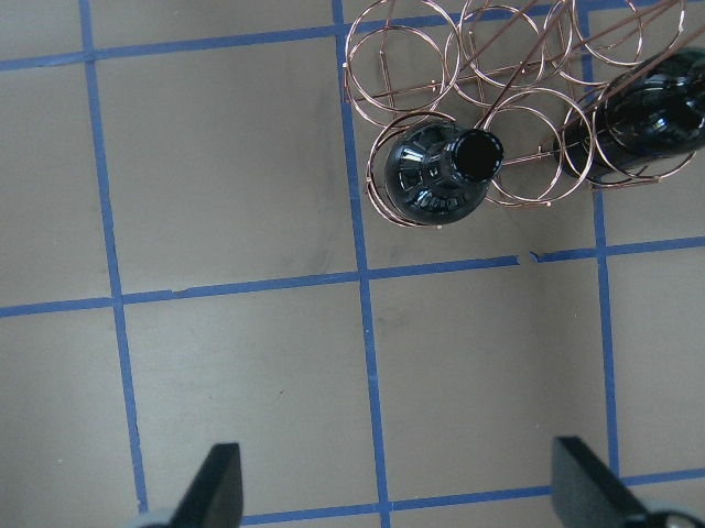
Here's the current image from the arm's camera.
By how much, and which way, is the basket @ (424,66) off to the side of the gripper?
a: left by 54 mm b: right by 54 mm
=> b
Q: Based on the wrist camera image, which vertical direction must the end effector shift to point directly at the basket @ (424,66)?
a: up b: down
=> a
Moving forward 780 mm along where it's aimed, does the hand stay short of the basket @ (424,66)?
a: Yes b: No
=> b
